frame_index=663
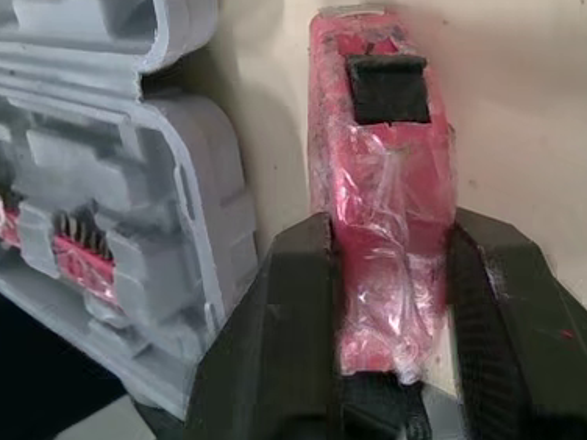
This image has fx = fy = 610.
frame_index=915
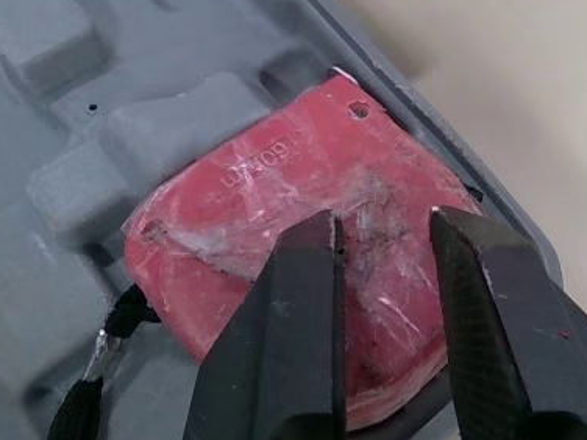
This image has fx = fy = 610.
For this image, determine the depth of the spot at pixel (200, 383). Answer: 6.8 cm
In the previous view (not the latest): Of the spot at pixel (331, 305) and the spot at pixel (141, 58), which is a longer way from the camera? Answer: the spot at pixel (141, 58)
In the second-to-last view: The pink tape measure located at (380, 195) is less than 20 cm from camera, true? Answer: yes
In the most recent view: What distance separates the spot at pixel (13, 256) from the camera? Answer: 12.3 cm
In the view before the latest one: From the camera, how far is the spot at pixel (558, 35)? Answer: 9.5 cm
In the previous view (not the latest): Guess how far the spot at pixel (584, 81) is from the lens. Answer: 9.6 cm
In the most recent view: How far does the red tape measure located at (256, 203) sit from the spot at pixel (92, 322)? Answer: 4.1 cm
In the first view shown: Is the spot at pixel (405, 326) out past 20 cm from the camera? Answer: no
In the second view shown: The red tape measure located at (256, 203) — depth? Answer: 10.9 cm
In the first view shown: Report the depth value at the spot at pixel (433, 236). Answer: 8.9 cm
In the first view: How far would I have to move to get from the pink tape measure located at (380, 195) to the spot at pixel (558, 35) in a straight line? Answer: 4.1 cm
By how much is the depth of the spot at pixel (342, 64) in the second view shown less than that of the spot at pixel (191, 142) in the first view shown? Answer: 2.7 cm
